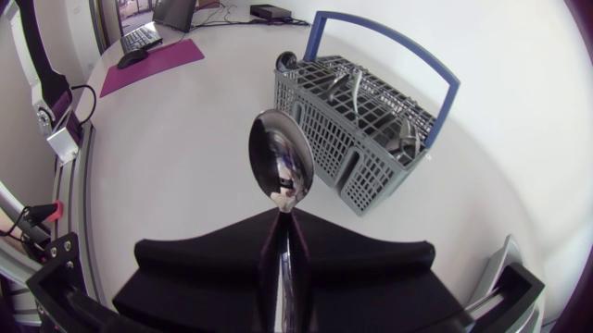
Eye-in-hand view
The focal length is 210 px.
camera to point (402, 177) distance pls
Give it in mm. Digits only. 197
Distance of the spoon at (281, 166) relative to point (146, 53), in mm? Digits only. 745
From where this photo was taken, how far away is the spoon at (281, 166), in mm? Digits only. 112
Please verify whether the lens is less than 1000 millimetres from point (146, 53). True or false? True
So how far away from us is point (182, 219) in this picture, in mm? Digits only. 247
Looking at this photo, what's the depth of point (210, 108), in mm? Digits only. 396
How much further away from here is point (210, 12) than point (239, 119), in mm? Digits only. 635
From where this photo was taken, how far away is point (441, 220), in mm? Digits only. 280
